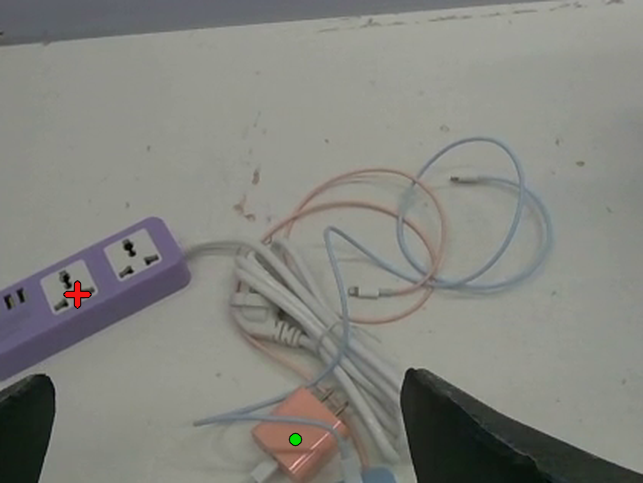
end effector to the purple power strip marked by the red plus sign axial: 19 centimetres
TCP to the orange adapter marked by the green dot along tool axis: 8 centimetres
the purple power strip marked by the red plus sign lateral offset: 12 centimetres left
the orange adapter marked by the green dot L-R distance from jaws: 3 centimetres right
